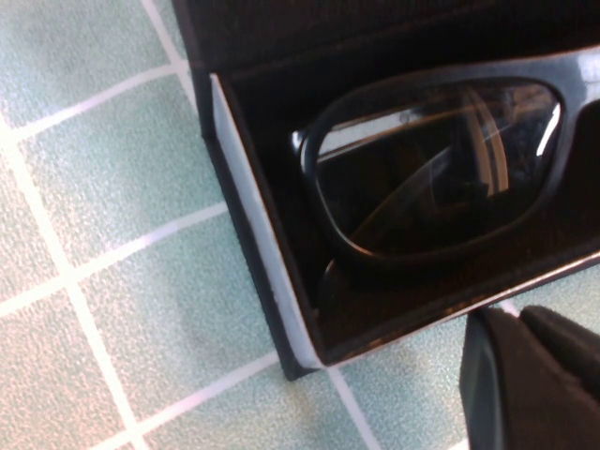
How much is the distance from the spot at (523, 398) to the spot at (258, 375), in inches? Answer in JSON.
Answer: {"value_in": 3.1}
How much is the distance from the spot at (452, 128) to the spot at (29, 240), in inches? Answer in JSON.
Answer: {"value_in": 4.3}
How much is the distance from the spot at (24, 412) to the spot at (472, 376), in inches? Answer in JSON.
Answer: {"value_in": 4.2}
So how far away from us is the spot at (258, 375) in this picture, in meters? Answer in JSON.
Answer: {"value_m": 0.146}
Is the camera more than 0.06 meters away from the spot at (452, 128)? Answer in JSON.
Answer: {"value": true}
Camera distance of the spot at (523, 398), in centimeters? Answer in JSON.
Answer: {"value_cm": 8.0}
